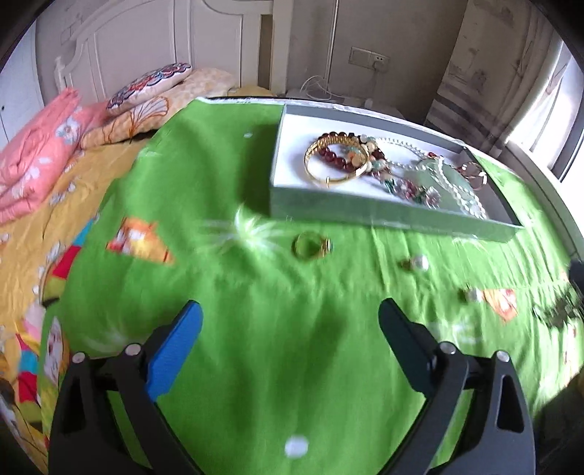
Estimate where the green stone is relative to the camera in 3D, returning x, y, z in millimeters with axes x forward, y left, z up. (157, -15, -4)
